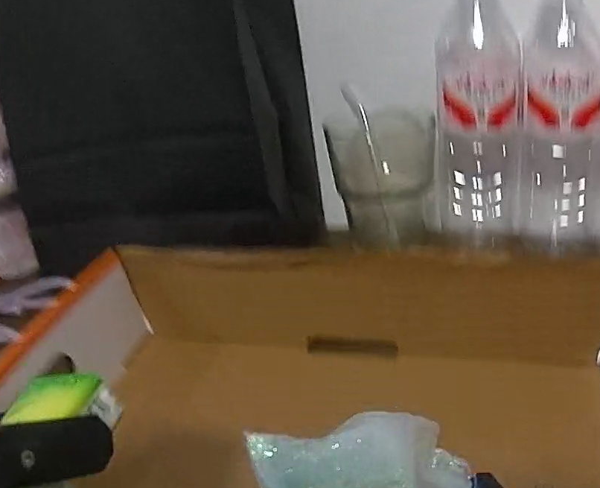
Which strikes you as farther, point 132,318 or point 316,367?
point 132,318

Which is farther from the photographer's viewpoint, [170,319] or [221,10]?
[170,319]

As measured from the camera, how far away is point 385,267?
30.9cm

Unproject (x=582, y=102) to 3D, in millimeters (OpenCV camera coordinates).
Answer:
(190, -107, 344)

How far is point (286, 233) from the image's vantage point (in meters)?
0.42

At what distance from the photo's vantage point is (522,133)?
14.75 inches

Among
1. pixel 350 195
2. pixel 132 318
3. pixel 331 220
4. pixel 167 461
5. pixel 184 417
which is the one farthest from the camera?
pixel 331 220

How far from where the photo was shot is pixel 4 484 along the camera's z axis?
0.10m

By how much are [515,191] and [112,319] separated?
31.0cm

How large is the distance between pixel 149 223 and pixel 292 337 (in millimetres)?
168

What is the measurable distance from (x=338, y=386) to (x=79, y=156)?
0.946ft

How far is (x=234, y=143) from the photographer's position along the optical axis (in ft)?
1.27

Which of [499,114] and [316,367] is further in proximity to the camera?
[499,114]

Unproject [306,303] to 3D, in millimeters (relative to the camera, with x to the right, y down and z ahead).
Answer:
(4, 36, 338)

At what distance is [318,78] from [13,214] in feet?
1.10

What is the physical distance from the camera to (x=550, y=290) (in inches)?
11.05

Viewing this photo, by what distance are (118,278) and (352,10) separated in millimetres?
274

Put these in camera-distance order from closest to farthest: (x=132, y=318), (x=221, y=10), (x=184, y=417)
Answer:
1. (x=184, y=417)
2. (x=221, y=10)
3. (x=132, y=318)

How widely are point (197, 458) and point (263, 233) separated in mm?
182

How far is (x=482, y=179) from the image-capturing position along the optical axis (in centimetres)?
40.7

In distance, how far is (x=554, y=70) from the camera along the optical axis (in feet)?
1.14

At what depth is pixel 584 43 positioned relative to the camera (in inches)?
13.40

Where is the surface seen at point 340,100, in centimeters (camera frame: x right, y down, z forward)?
(3.2, -12.4, 46.7)
